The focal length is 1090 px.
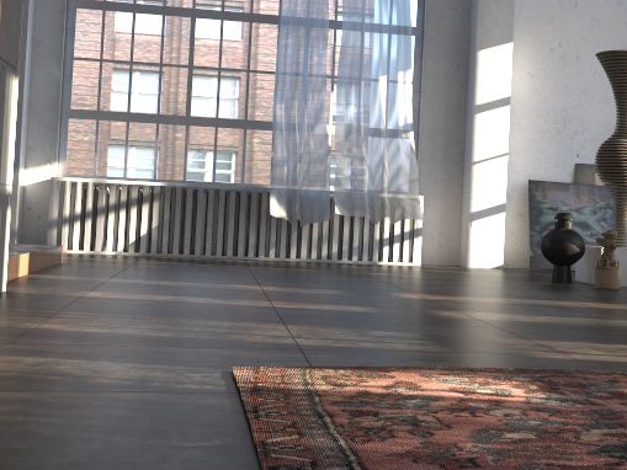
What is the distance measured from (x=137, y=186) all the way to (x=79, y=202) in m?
0.66

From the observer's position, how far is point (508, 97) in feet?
43.5

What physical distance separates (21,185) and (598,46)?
7274 millimetres

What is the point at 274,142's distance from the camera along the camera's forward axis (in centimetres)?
1306

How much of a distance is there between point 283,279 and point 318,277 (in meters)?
0.65

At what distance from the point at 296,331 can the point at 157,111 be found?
857cm

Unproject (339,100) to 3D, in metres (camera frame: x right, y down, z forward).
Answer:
(0.31, -1.63, 13.17)

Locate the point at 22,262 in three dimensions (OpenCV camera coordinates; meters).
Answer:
(-2.12, 0.20, 8.40)

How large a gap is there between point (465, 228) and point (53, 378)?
10.3m

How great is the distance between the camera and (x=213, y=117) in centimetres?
1331

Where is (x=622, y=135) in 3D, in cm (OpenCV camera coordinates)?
(307, -98, 1057)

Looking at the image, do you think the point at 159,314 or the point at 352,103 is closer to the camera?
the point at 159,314

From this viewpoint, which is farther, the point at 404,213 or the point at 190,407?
the point at 404,213

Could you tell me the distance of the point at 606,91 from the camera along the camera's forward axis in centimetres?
1377

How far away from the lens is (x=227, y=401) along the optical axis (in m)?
3.13

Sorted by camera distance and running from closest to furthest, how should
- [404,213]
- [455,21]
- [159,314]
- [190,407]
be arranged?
[190,407] → [159,314] → [404,213] → [455,21]

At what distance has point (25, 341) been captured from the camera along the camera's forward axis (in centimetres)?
440

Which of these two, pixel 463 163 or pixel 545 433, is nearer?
pixel 545 433

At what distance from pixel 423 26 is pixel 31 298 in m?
8.23

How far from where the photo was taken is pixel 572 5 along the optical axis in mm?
13708

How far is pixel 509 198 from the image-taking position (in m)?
13.7

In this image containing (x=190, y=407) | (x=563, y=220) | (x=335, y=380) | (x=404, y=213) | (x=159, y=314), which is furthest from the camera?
(x=404, y=213)

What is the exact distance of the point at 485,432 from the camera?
2.68 metres
